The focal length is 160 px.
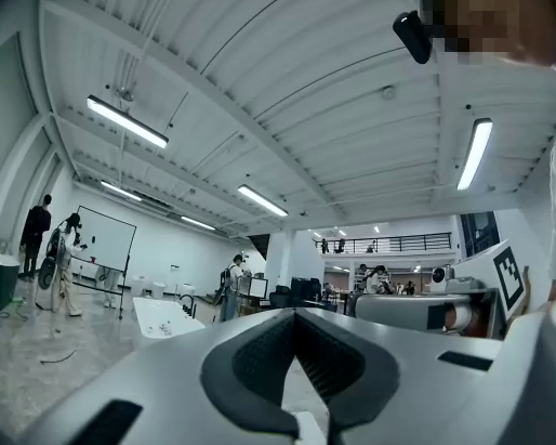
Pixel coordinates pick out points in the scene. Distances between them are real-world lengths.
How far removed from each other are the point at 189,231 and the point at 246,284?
2796 millimetres

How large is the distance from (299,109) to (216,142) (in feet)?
4.246

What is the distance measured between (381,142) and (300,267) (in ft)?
12.606

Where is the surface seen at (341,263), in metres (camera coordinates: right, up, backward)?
(2.221, -1.452, -5.367)

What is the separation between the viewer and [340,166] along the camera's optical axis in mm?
2312

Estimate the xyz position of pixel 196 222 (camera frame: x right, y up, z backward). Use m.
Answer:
(-2.571, 0.013, -4.902)

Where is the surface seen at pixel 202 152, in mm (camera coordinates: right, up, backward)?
(-1234, 1148, -2462)

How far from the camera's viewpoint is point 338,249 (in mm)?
5246

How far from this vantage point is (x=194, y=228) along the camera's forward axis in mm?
5158

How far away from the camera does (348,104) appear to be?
1.380m

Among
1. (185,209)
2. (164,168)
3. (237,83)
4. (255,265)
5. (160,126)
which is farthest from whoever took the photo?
(255,265)

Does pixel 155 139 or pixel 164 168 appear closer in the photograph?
pixel 155 139

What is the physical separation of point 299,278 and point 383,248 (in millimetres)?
3550

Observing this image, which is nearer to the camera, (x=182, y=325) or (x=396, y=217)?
(x=182, y=325)

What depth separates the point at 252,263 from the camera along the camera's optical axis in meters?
5.139

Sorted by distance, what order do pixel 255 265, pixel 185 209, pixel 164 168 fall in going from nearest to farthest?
pixel 164 168
pixel 185 209
pixel 255 265

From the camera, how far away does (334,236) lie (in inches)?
205.50

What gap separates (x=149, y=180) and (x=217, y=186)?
6.317 feet

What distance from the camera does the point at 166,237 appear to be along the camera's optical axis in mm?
4771

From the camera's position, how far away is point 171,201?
4.289 metres

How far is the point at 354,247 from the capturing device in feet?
17.231

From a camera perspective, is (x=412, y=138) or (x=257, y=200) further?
(x=257, y=200)

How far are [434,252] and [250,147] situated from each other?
7180 millimetres
